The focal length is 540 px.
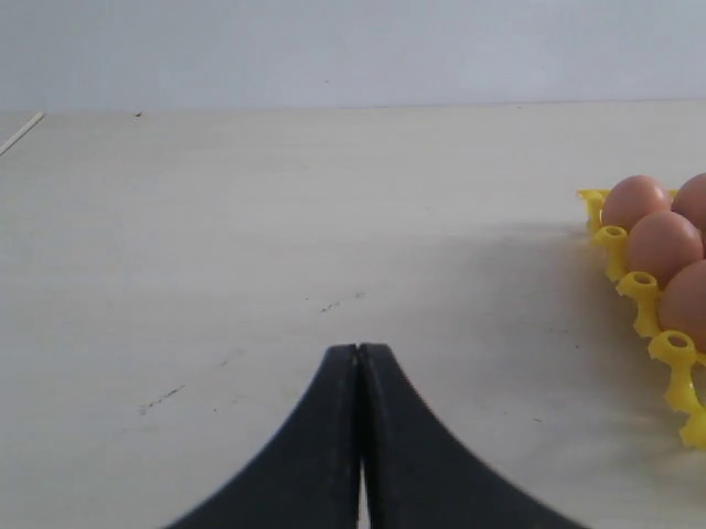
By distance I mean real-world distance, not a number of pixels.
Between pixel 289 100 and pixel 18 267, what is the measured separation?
349 millimetres

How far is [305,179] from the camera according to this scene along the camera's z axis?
52.3 centimetres

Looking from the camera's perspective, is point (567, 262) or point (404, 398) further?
point (567, 262)

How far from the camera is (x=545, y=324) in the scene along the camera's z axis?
35.8 centimetres

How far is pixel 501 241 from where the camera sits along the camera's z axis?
1.426 ft

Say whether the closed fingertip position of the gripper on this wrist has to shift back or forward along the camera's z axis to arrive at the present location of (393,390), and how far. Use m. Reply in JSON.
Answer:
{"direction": "back", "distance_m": 0.025}

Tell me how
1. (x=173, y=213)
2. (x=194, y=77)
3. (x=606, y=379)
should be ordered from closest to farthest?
(x=606, y=379), (x=173, y=213), (x=194, y=77)

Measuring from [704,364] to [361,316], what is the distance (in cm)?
19.8

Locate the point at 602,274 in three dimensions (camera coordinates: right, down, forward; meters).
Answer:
(0.183, 0.025, 0.397)

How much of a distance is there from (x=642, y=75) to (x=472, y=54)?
20.3 centimetres

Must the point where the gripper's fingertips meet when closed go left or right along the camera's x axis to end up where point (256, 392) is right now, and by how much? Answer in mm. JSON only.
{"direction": "left", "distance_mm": 56}

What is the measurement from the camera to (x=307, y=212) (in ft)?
1.558

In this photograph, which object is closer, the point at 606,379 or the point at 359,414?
the point at 359,414

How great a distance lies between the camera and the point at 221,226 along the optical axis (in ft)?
1.502

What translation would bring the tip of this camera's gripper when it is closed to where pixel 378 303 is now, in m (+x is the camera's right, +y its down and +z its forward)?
(0.018, 0.013, 0.258)

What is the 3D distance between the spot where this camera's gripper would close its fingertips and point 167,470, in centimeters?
20.1

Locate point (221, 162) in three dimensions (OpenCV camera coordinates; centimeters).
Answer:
(-13.2, -7.9, 55.2)

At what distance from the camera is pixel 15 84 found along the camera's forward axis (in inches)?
25.14

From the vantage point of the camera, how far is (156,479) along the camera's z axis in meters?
0.272

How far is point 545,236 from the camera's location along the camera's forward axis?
17.27 inches

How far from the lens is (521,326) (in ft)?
1.169

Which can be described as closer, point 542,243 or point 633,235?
point 633,235

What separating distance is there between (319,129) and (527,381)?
38.5 cm

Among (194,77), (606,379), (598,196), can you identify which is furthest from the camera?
(194,77)

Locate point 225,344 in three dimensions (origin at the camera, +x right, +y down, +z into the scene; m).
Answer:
(-0.080, 0.067, 0.347)

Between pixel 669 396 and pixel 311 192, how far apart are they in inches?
12.76

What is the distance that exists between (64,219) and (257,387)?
265 mm
